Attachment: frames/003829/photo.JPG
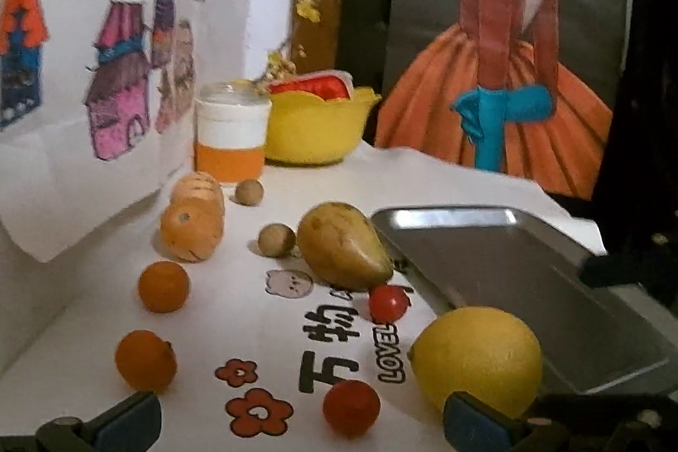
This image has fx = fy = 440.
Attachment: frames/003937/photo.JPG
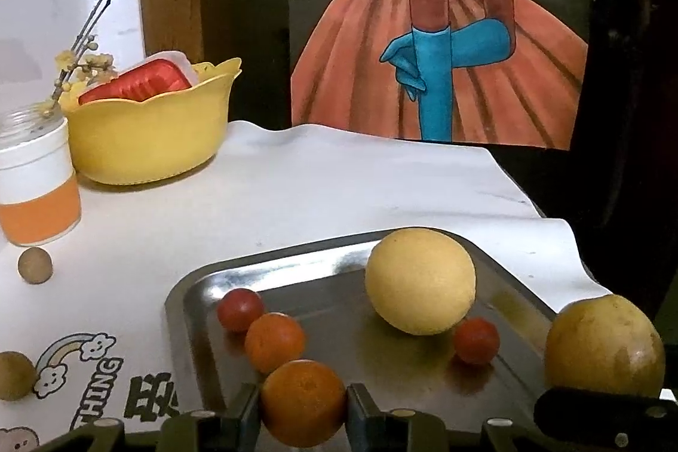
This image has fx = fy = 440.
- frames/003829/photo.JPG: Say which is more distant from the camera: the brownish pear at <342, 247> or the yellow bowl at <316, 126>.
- the yellow bowl
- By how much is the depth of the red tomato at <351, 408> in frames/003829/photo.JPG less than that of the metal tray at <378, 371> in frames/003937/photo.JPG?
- 1.4 inches
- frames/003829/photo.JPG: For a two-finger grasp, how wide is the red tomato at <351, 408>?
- ~1.0 inches
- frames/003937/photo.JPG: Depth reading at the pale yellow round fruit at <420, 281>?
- ~8.3 inches
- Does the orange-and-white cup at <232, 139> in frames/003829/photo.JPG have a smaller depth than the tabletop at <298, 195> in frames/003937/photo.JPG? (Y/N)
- N
